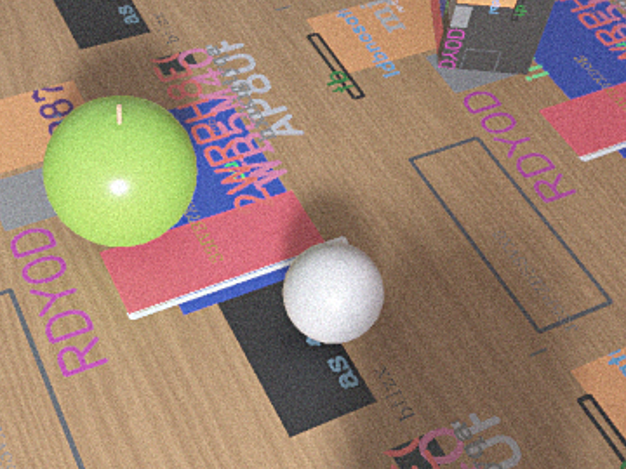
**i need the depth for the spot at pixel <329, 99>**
60.1cm, roughly.

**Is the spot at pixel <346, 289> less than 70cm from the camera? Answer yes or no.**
yes

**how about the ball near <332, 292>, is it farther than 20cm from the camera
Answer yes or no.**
yes

